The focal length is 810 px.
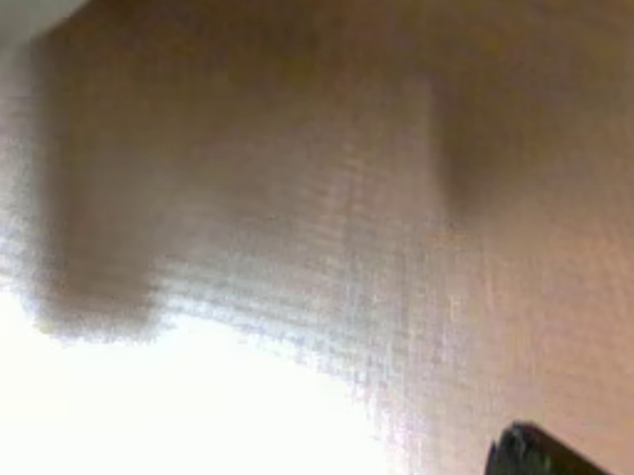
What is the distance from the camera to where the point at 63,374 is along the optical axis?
13.4cm

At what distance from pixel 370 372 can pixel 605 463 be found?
4.5 centimetres

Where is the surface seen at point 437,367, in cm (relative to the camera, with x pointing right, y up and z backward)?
(1.9, -2.1, -13.9)

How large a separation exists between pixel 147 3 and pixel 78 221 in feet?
0.119

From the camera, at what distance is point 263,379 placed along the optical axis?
0.137 metres

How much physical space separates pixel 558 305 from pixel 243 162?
0.057 metres

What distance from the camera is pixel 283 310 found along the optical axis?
0.438 feet

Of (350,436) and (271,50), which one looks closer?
(271,50)

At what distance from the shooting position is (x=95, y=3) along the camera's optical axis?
117mm

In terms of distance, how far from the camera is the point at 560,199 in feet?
0.431

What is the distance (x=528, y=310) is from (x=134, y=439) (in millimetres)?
70

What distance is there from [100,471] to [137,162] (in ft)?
0.183

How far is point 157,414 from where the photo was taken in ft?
0.451

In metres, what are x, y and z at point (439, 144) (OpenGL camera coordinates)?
(0.019, 0.015, -0.127)

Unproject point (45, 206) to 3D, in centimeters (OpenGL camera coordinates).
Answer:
(-4.4, 0.5, -12.5)

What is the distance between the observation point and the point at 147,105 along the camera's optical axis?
12.2 cm

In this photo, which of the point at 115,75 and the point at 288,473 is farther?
the point at 288,473

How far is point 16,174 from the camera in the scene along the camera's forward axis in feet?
0.405

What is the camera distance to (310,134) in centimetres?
12.5
